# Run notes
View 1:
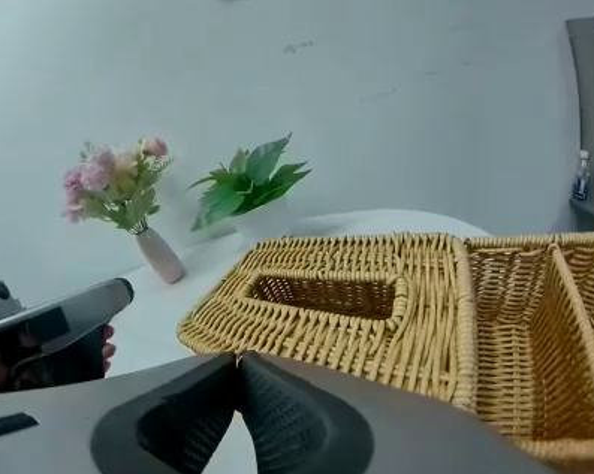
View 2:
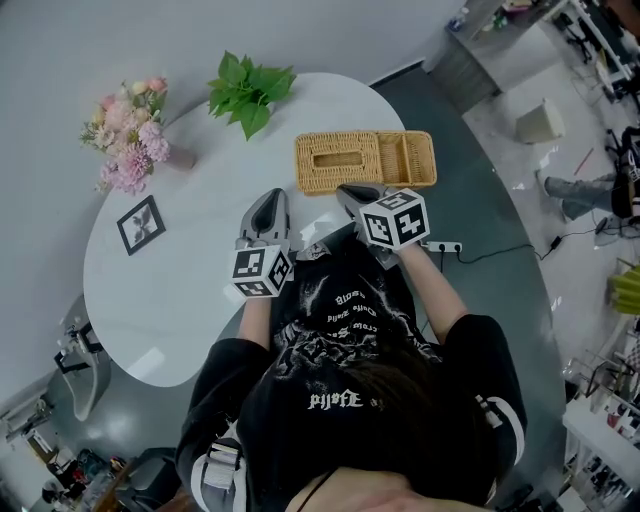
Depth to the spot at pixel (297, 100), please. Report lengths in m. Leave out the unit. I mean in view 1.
0.452
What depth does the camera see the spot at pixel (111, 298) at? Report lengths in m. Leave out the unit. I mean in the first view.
0.134
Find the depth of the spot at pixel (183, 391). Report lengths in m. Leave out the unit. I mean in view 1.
0.061
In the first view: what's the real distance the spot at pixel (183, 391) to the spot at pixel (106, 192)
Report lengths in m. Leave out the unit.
0.382
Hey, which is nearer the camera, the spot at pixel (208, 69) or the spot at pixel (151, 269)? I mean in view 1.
spot at pixel (208, 69)
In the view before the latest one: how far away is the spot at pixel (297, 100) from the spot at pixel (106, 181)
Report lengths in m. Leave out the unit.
0.406
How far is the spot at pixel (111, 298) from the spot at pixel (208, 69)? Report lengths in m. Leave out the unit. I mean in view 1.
0.490
